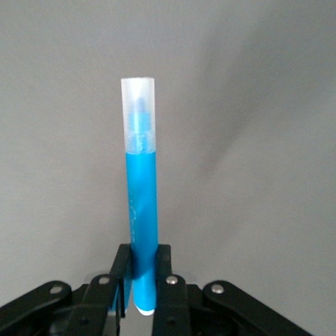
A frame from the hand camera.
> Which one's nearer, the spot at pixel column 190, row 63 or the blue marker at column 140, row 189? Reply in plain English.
Going with the blue marker at column 140, row 189.
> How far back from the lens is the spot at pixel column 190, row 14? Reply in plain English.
It's roughly 23.6 cm from the lens.
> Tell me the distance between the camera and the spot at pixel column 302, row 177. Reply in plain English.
Somewhere near 30.0 cm.
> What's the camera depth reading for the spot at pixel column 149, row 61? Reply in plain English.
Around 24.3 cm.
